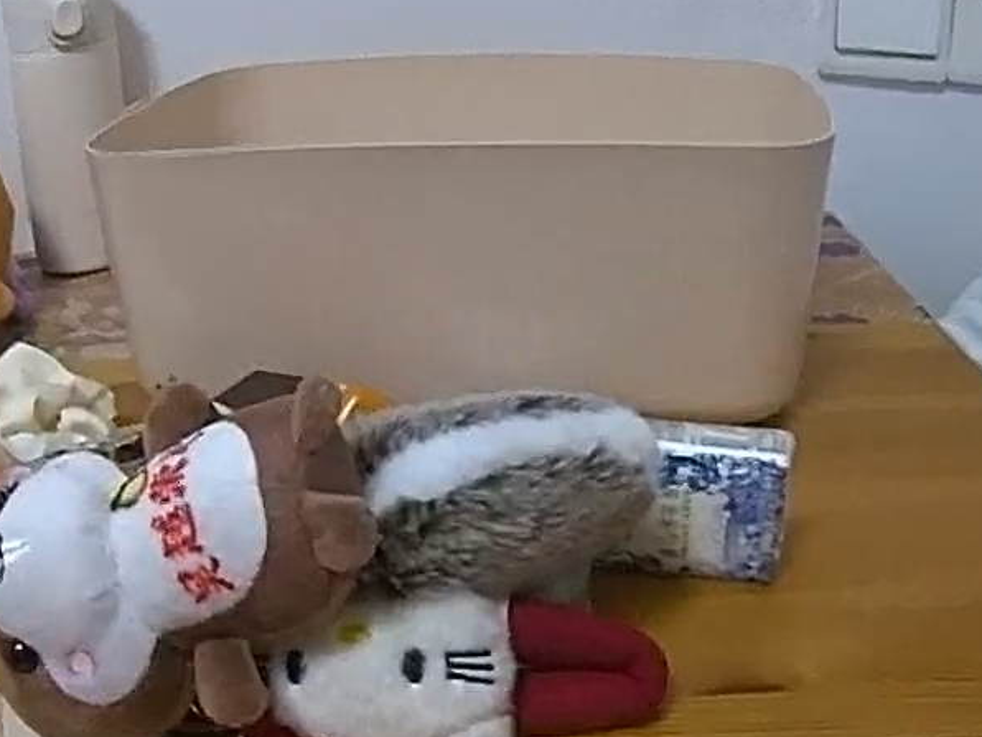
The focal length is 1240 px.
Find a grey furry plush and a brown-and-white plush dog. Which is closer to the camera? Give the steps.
Grey furry plush: at (516, 490), depth ≈ 30.9 cm
Brown-and-white plush dog: at (154, 556), depth ≈ 28.0 cm
Depths: 28.0 < 30.9
Answer: brown-and-white plush dog
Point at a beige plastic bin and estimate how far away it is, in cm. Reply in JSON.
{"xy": [467, 226], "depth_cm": 43.5}
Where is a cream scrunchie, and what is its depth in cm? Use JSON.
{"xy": [38, 399], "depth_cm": 46.3}
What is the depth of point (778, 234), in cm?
43.5
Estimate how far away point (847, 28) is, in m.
0.690
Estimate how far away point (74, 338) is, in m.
0.607
